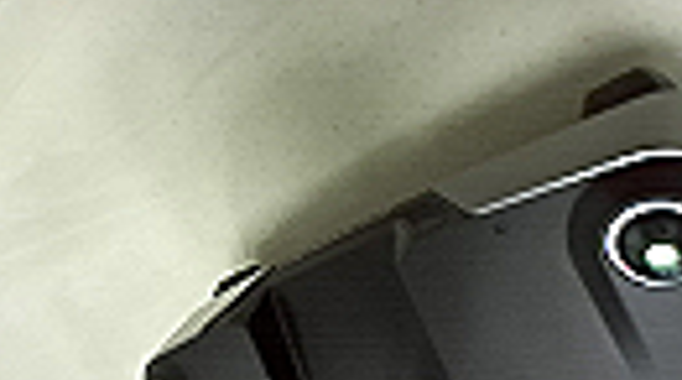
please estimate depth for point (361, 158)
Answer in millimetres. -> Estimated at 672 millimetres.
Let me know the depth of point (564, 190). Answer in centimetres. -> Close to 30.6 centimetres.
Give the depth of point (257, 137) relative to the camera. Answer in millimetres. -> The camera is 747 millimetres from point (257, 137).
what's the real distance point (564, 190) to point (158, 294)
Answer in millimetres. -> approx 859 millimetres
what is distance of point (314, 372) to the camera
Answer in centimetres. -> About 49.5 centimetres.
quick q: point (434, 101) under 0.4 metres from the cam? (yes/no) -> no
